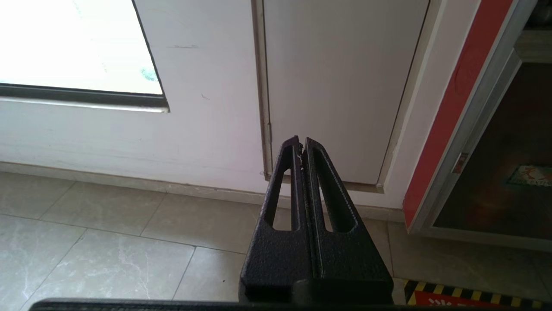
Can you tell how far the surface at <61, 254> is from the camera? [mm] No need to be exact.
=> 1296 mm
Checking: how far is the white panel at <340, 86> from the surface at <88, 286>? [mm] No need to be exact.
=> 1321 mm
Estimate depth: the surface at <261, 17>. [mm] No need to be exact.
=> 939 mm
What distance separates the white panel at <340, 86> from the camera? [mm] No need to be exact.
=> 1038 mm
Looking at this photo, what's the depth of the surface at <182, 36>? [mm] No need to be exact.
=> 988 mm
How far does the surface at <426, 249> lie from the point of view of this shot? [mm] No need to be exact.
=> 1254 mm
